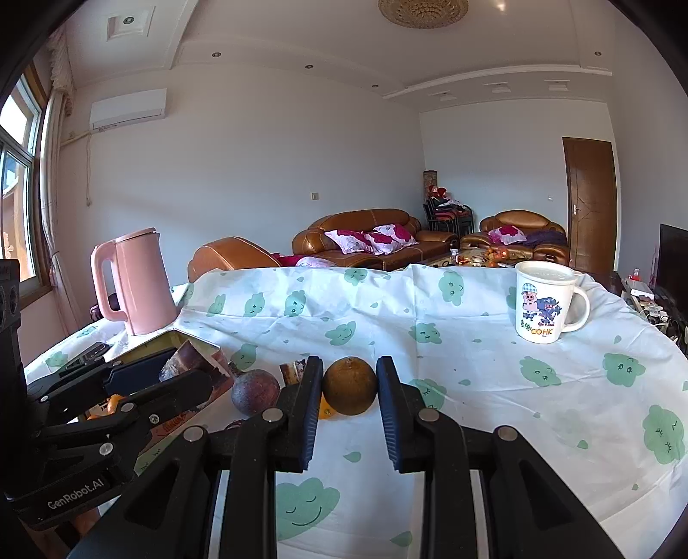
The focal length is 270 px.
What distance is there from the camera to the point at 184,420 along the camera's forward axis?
21.5 cm

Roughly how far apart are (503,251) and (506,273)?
1852mm

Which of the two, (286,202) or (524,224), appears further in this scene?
(524,224)

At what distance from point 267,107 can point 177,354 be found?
320.2 cm

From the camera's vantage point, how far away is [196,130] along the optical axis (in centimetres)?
190.5

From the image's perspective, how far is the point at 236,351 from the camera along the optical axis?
0.350 metres

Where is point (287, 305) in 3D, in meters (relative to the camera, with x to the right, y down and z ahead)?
(-0.113, 0.018, 0.488)

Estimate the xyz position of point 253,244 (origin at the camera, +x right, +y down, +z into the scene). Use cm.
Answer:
(-57.5, -31.5, 152.4)

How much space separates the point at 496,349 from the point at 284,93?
11.162ft

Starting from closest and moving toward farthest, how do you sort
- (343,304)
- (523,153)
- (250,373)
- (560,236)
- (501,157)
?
(250,373), (343,304), (560,236), (523,153), (501,157)

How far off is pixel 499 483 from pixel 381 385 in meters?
0.063

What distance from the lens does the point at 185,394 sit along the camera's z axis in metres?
0.104

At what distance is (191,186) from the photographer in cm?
203.8

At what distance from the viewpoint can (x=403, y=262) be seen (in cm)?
269.8

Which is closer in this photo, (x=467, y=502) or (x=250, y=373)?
(x=467, y=502)

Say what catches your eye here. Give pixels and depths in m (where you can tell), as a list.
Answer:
- orange [324,410]
- table [494,386]: 0.233 m
- round brown fruit [348,392]: 0.108 m
- tin [202,345]
- cartoon mug [543,301]: 0.269 m
- purple fruit [253,392]: 0.215 m

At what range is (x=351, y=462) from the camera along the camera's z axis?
17.6cm

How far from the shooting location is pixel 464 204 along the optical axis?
13.189 feet
